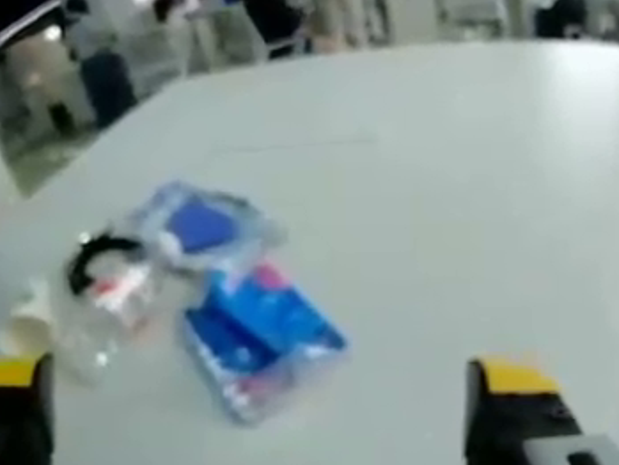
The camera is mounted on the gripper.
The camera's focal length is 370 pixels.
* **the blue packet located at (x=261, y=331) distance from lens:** 28.0 cm
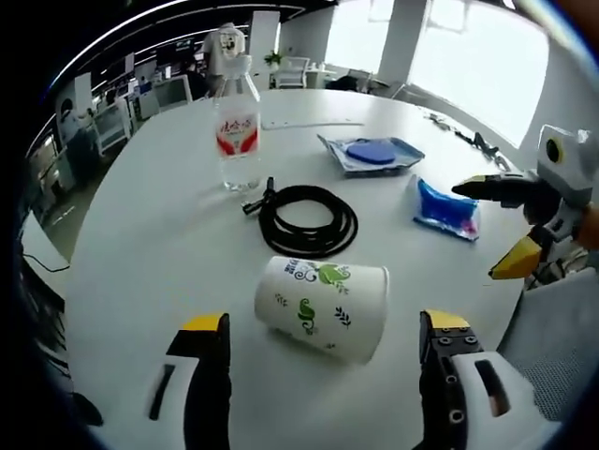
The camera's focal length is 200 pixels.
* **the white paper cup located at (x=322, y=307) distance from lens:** 11.2 cm
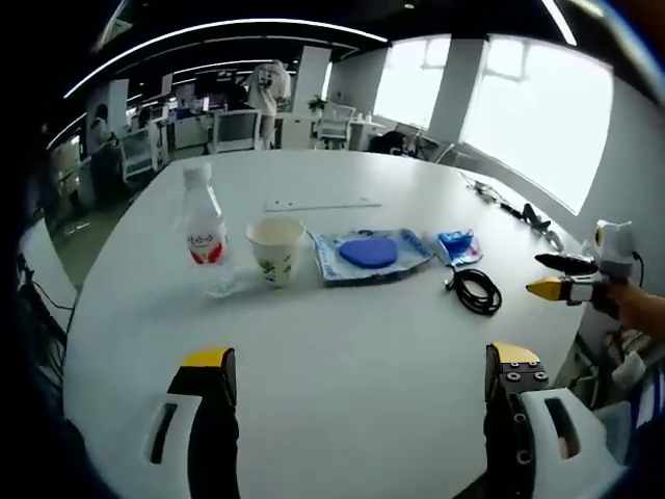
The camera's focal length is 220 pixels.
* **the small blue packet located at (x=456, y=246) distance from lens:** 45.0 cm
